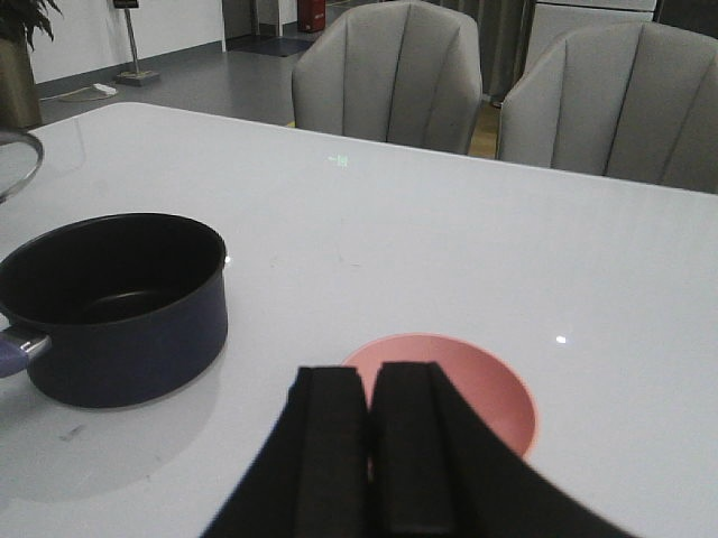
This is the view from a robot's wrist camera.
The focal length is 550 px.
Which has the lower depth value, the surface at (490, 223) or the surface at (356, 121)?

surface at (490, 223)

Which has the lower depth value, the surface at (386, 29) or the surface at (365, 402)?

surface at (365, 402)

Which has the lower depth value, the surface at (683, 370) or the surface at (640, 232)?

surface at (683, 370)

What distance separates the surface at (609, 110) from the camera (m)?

1.119

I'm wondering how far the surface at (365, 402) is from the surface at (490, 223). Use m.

0.603

